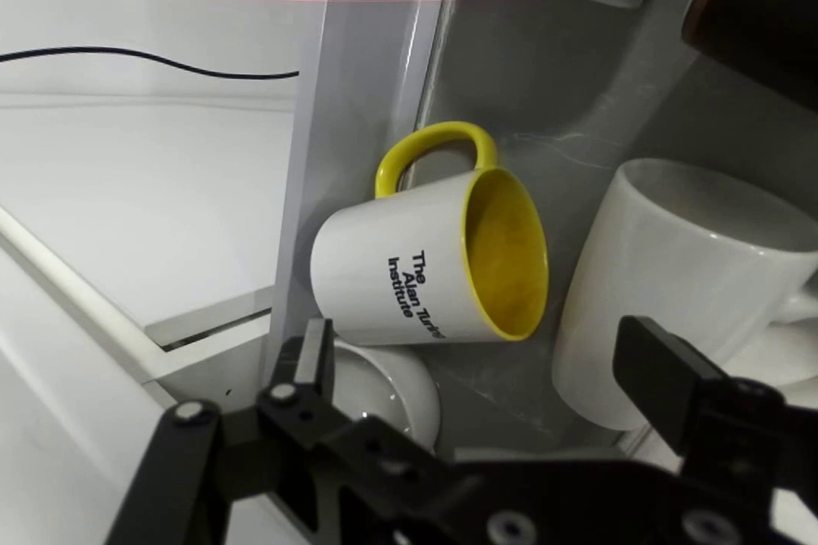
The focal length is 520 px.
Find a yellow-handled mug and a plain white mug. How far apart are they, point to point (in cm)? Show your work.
Yellow-handled mug: at (429, 269), depth ≈ 22.3 cm
Plain white mug: at (702, 256), depth ≈ 16.6 cm
Offset across the image ≈ 8.1 cm
Depth offset = 22.3 - 16.6 = 5.7 cm
Distance = sqrt(offset across the image^2 + depth offset^2) = sqrt(8.1^2 + 5.7^2) = 9.9 cm
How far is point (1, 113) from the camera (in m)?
0.615
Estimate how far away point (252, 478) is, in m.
0.110
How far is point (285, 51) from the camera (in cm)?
99.8
